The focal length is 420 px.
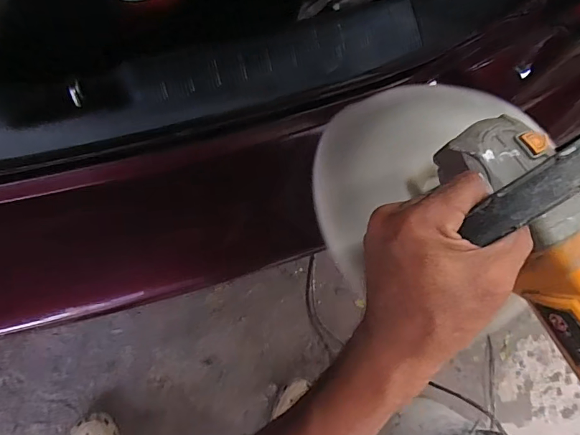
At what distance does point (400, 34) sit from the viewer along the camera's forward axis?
40.2 centimetres

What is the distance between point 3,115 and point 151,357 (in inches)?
31.16

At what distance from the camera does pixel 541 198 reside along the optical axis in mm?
219

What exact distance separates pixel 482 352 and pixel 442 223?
108.2cm

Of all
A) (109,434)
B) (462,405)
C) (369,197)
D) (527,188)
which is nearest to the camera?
(527,188)

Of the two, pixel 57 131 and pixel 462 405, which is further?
pixel 462 405

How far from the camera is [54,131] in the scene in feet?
1.222

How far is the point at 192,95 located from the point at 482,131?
0.248 meters

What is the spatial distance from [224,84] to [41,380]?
0.925m

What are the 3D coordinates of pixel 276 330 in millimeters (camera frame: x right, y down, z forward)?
(-33, 281, 1087)

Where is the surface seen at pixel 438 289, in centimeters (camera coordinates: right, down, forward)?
(7.9, 3.8, 22.8)

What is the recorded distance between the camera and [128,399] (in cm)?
101.3

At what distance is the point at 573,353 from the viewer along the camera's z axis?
0.295m

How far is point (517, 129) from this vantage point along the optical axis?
0.317 metres

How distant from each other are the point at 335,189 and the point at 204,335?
0.798 meters

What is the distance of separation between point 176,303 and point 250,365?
23.7 centimetres

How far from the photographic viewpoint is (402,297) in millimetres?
238

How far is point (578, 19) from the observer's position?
358 millimetres

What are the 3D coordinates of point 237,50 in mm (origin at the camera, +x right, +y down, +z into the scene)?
(-49, -156, 385)

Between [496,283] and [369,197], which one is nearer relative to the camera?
[496,283]

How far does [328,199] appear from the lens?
369 millimetres

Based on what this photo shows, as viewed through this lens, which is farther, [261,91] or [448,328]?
[261,91]

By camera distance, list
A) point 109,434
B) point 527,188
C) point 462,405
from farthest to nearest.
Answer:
point 462,405 > point 109,434 > point 527,188
